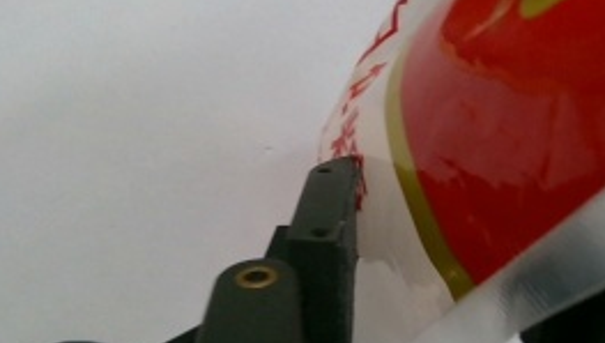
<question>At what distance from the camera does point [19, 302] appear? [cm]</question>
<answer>around 19.2 centimetres</answer>
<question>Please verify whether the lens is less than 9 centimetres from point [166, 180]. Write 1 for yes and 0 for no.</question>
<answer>0</answer>
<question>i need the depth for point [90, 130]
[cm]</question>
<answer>around 23.0 centimetres</answer>
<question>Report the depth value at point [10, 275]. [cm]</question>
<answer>around 19.6 centimetres</answer>
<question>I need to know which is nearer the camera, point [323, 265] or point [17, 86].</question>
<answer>point [323, 265]</answer>
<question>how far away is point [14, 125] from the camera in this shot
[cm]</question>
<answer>around 22.7 centimetres</answer>
